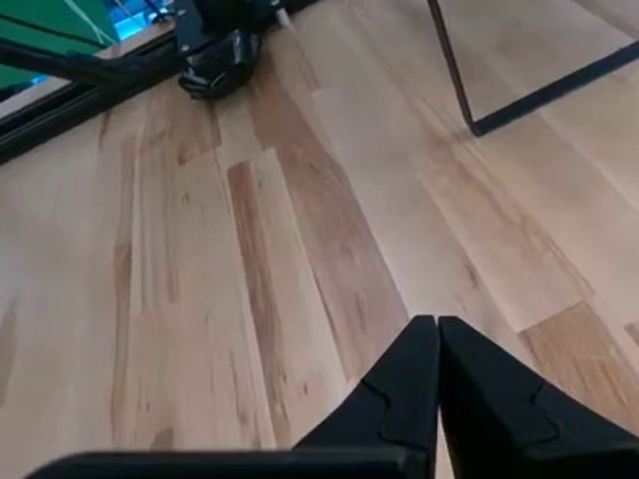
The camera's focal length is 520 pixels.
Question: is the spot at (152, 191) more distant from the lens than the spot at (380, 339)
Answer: Yes.

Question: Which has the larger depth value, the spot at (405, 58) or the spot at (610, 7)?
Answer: The spot at (405, 58).

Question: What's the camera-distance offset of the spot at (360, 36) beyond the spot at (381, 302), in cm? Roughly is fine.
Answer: 21 cm.

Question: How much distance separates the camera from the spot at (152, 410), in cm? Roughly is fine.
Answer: 32 cm.

